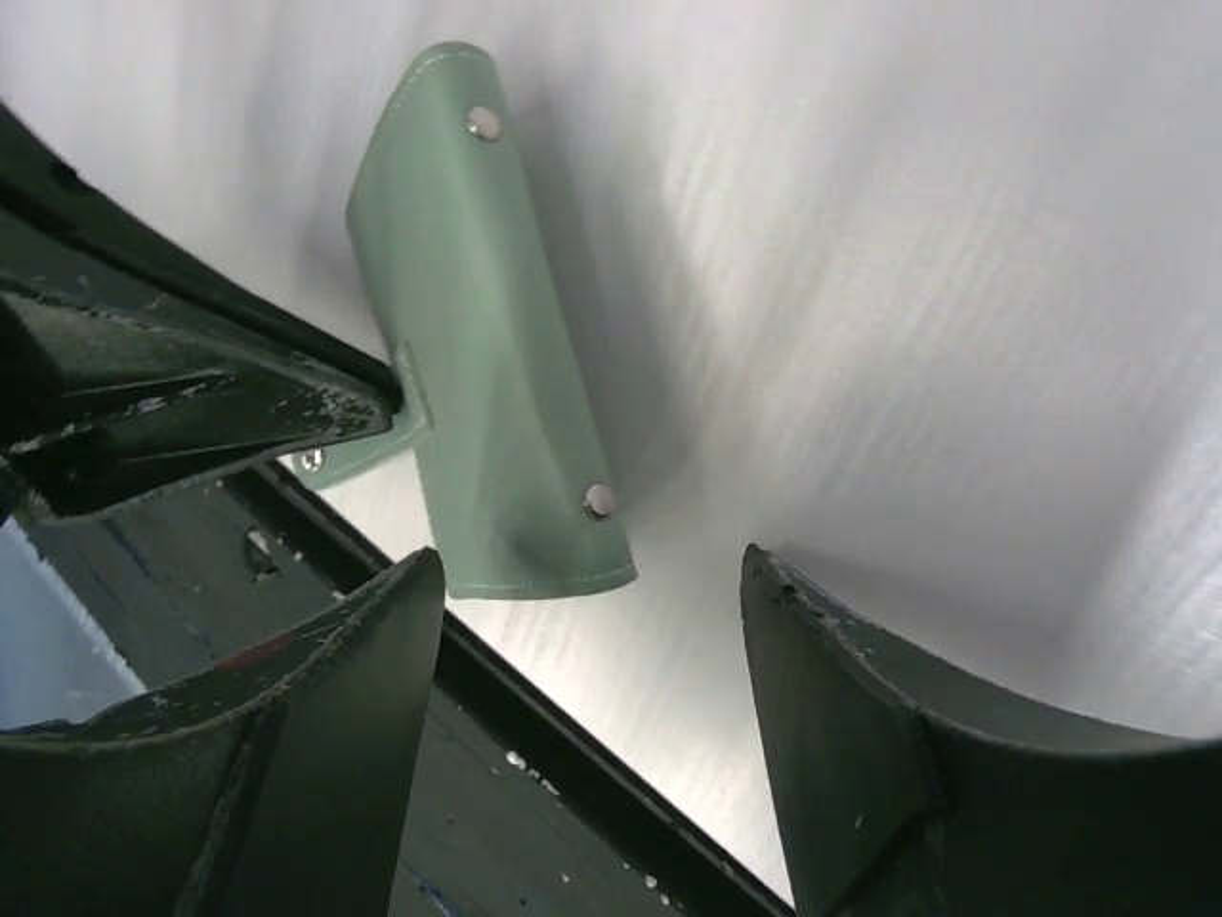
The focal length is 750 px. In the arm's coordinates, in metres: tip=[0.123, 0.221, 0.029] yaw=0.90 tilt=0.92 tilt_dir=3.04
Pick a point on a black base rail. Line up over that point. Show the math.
Black base rail: pixel (554, 763)
Where the gripper would land: (592, 566)
Error right in the image ≈ -0.029 m
Error up in the image ≈ -0.063 m
Image right, in the arm's axes = (cos(yaw), sin(yaw)) = (cos(0.90), sin(0.90)) = (0.622, 0.783)
Image up, in the arm's axes = (-sin(yaw), cos(yaw)) = (-0.783, 0.622)
Move = error right * image right + error up * image up = -0.029 * (0.622, 0.783) + (-0.063) * (-0.783, 0.622) = (0.031, -0.062) m
Target = tip + move = (0.123, 0.221) + (0.031, -0.062) = (0.154, 0.159) m
Distance to move = sqrt(0.031^2 + (-0.062)^2) = 0.069 m
Lined up already (within 0.02 m)? 0.069 >= 0.02, so no
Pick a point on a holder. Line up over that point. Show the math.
Holder: pixel (478, 323)
Where the gripper would land: (592, 566)
Error right in the image ≈ -0.019 m
Error up in the image ≈ 0.047 m
Image right, in the arm's axes = (cos(yaw), sin(yaw)) = (cos(0.90), sin(0.90)) = (0.622, 0.783)
Image up, in the arm's axes = (-sin(yaw), cos(yaw)) = (-0.783, 0.622)
Move = error right * image right + error up * image up = -0.019 * (0.622, 0.783) + 0.047 * (-0.783, 0.622) = (-0.049, 0.014) m
Target = tip + move = (0.123, 0.221) + (-0.049, 0.014) = (0.074, 0.235) m
Distance to move = sqrt((-0.049)^2 + 0.014^2) = 0.051 m
Lined up already (within 0.02 m)? 0.051 >= 0.02, so no
